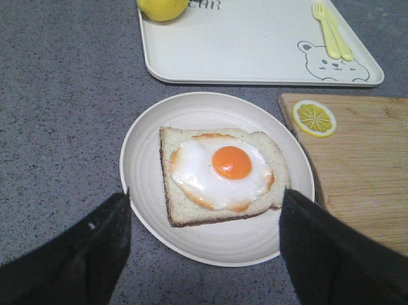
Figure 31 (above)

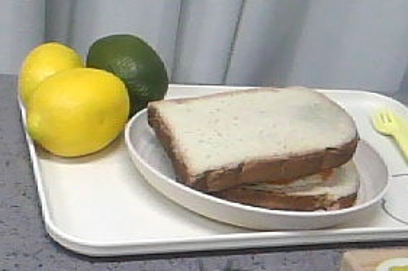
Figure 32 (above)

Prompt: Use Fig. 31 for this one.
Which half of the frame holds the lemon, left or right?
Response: right

